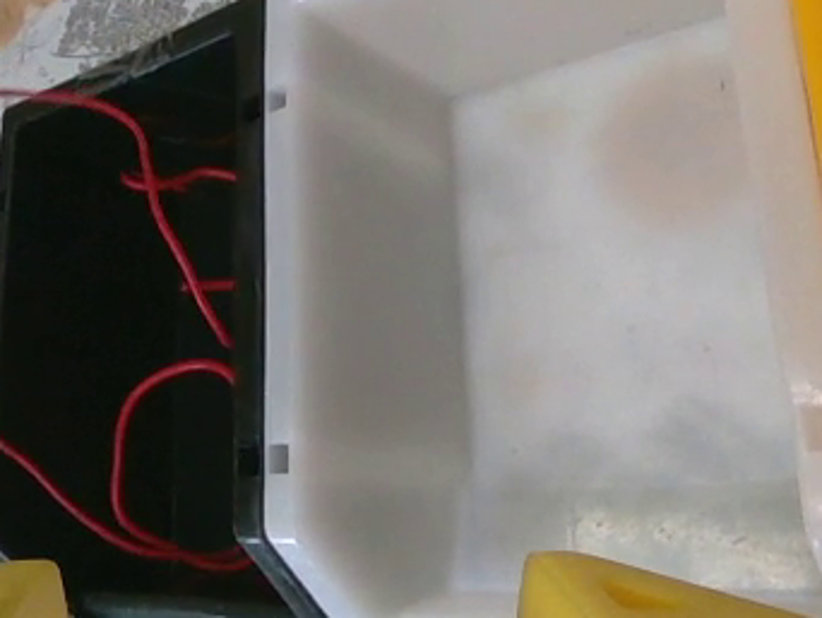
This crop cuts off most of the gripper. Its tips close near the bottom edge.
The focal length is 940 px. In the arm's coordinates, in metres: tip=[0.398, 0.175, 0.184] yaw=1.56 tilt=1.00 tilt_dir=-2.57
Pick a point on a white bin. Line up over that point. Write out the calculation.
White bin: at (515, 220)
Going straight down, the gripper lands at: (763, 576)
Error right in the image ≈ -0.049 m
Error up in the image ≈ 0.099 m
Image right, in the arm's axes = (cos(yaw), sin(yaw)) = (cos(1.56), sin(1.56)) = (0.011, 1.000)
Image up, in the arm's axes = (-sin(yaw), cos(yaw)) = (-1.000, 0.011)
Move = error right × image right + error up × image up = -0.049 × (0.011, 1.000) + 0.099 × (-1.000, 0.011) = (-0.100, -0.048) m
New position = tip + move = (0.398, 0.175) + (-0.100, -0.048) = (0.298, 0.127) m
Distance to move = √((-0.100)² + (-0.048)²) = 0.111 m
Lined up before the move (within 0.02 m)? 0.111 ≥ 0.02, so no
